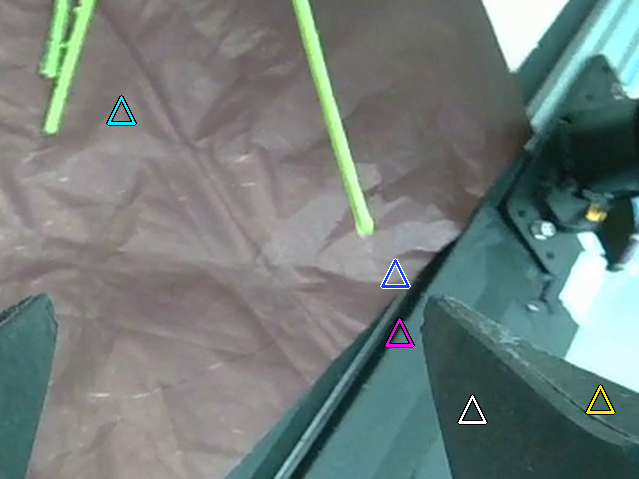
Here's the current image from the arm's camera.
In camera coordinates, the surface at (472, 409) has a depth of 12.2 cm.
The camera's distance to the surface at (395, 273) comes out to 41.5 cm.
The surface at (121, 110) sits 33.3 cm from the camera.
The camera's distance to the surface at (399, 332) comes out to 43.2 cm.
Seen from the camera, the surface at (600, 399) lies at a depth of 9.5 cm.
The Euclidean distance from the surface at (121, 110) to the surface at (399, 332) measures 21.1 cm.
